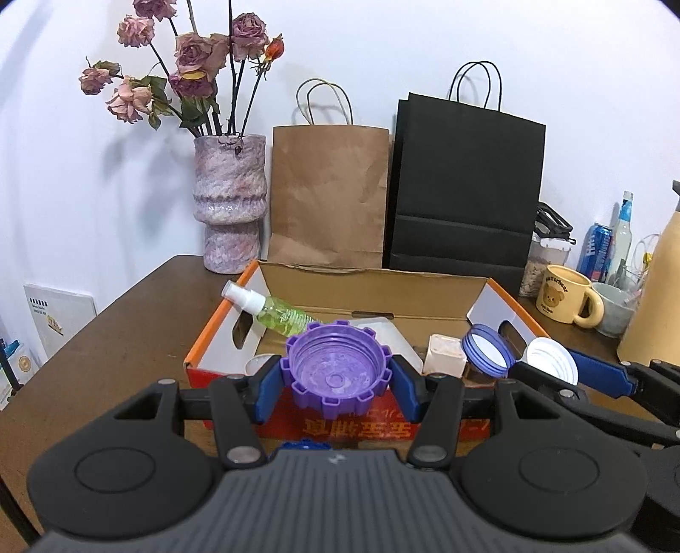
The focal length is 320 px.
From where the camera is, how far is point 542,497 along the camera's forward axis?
0.039 meters

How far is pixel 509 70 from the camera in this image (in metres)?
0.464

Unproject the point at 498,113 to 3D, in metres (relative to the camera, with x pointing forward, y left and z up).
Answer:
(0.419, -0.264, 0.280)

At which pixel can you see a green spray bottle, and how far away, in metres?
(276, 313), 0.313 metres

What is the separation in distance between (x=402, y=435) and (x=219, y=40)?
51.2cm

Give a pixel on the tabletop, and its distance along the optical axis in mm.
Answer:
(128, 340), 334 mm

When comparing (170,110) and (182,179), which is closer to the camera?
(170,110)

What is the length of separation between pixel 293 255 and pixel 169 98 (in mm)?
384

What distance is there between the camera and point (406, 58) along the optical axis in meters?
0.477

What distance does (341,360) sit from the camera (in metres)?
0.155

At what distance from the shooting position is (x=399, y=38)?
0.460 meters

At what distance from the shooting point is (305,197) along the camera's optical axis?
1.766 feet

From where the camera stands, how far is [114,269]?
0.680 metres

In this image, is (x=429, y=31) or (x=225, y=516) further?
(x=429, y=31)

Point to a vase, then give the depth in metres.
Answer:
[230, 204], 0.484 metres

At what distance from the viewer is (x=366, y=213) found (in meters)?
0.532

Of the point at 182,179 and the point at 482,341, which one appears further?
the point at 182,179

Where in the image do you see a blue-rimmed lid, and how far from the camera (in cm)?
[487,349], 30.8 cm

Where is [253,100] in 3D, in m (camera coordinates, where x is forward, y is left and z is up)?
(0.523, 0.162, 0.354)

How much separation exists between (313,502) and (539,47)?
79.4 cm

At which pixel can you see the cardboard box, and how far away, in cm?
[374,287], 43.0 cm

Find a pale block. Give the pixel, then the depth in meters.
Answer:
(446,355), 0.310 meters

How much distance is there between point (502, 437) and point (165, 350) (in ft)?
1.199
